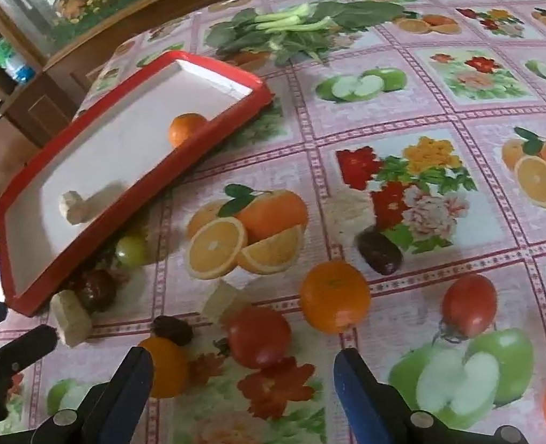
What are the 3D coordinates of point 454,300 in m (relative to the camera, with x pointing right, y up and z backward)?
(0.089, -0.034, -0.139)

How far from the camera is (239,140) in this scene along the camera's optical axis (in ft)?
0.901

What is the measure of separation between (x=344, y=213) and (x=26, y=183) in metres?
0.381

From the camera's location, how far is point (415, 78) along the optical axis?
26.2 centimetres

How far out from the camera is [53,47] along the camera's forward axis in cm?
99.9

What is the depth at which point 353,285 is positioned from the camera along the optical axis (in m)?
0.153

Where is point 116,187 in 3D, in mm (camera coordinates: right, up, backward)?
(-142, 36, -280)

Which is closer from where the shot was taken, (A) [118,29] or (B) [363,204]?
(B) [363,204]

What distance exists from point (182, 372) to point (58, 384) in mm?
123

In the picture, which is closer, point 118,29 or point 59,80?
point 118,29

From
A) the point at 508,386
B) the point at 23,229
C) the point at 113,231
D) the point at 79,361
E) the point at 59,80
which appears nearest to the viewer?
the point at 508,386

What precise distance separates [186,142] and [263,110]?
0.084 metres

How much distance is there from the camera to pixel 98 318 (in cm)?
21.5

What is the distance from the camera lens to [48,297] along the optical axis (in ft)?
0.769

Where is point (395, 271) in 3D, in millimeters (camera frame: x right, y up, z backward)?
(67, -25, -171)

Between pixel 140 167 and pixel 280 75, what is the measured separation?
0.166 meters

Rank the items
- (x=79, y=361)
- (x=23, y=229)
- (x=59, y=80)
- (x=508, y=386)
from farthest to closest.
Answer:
1. (x=59, y=80)
2. (x=23, y=229)
3. (x=79, y=361)
4. (x=508, y=386)

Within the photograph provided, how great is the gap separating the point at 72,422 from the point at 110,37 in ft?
4.425

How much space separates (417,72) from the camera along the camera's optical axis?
26.6 centimetres

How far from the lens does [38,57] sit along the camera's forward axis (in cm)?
97.9

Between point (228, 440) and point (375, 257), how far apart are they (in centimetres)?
12.7

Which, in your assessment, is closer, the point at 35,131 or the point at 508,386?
the point at 508,386

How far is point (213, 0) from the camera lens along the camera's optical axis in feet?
3.311
